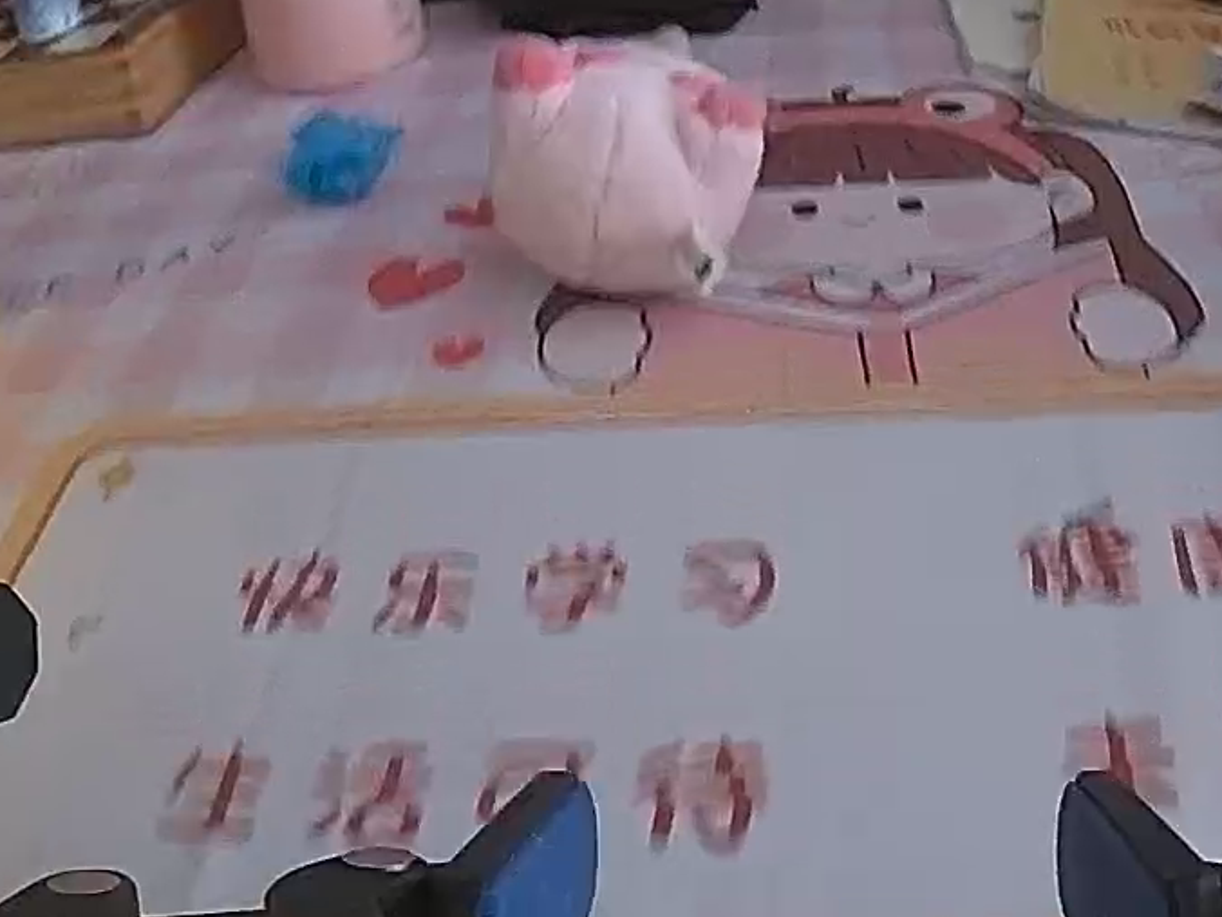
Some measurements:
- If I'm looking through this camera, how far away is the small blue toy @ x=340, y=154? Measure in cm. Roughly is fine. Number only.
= 48
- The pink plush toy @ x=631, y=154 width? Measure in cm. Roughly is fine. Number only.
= 8
